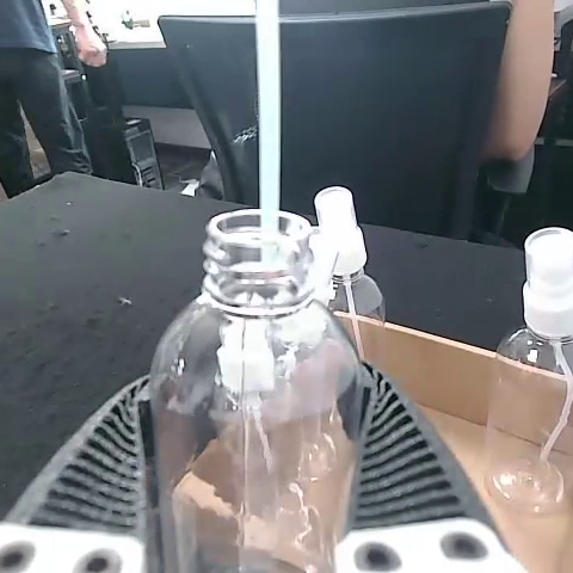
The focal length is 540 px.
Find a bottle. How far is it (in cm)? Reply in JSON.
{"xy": [256, 369], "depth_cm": 10.2}
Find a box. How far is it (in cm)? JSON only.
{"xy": [444, 375], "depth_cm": 31.1}
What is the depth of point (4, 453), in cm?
33.5
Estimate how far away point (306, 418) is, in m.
0.11
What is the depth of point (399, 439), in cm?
9.9
